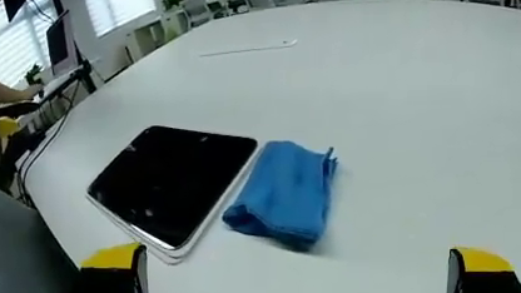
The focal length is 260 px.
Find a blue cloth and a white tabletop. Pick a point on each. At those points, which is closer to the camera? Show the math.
Blue cloth: pixel (283, 193), depth ≈ 20.7 cm
White tabletop: pixel (470, 142), depth ≈ 22.9 cm
Depths: 20.7 < 22.9
Answer: blue cloth
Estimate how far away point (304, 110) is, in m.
0.344
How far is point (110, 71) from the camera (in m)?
4.050
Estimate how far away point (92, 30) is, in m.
3.589
